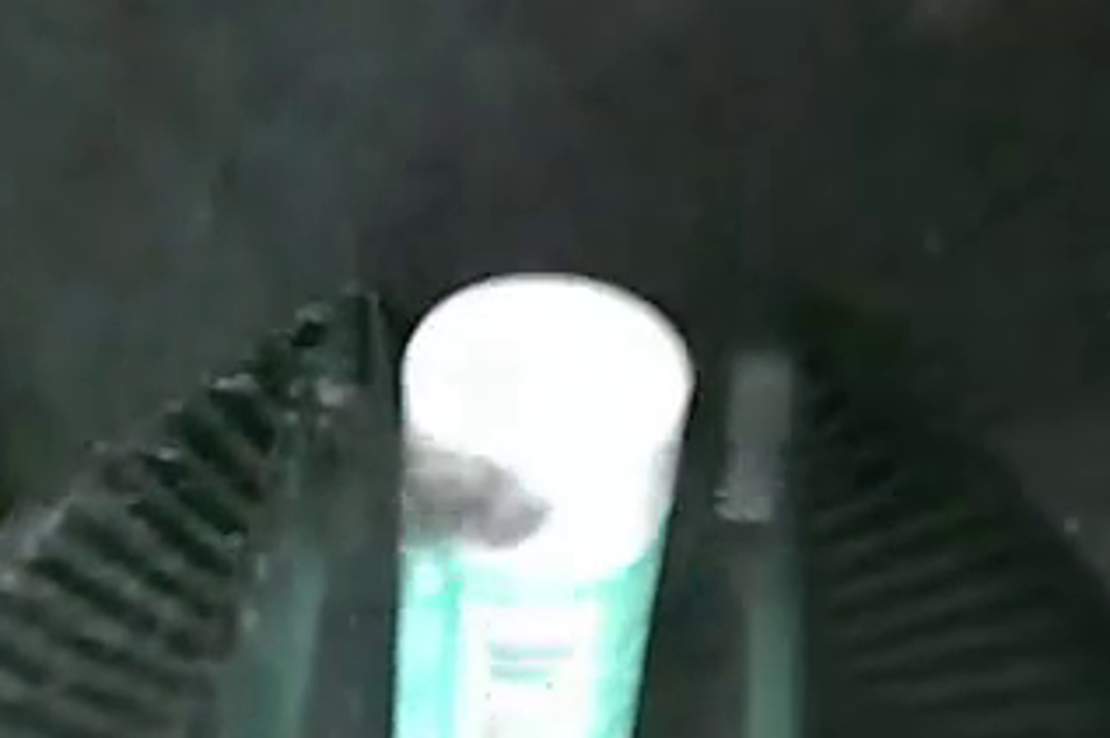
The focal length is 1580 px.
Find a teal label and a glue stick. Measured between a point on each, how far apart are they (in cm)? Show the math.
Teal label: at (512, 676), depth ≈ 12.0 cm
Glue stick: at (544, 386), depth ≈ 11.3 cm
Offset across the image ≈ 2.3 cm
Depth offset = 12.0 − 11.3 = 0.7 cm
Total distance = √(offset across the image² + depth offset²) = √(2.3² + 0.7²) = 2.4 cm
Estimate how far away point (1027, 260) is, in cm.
11.5
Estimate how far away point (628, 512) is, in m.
0.113
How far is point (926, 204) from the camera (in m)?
0.113
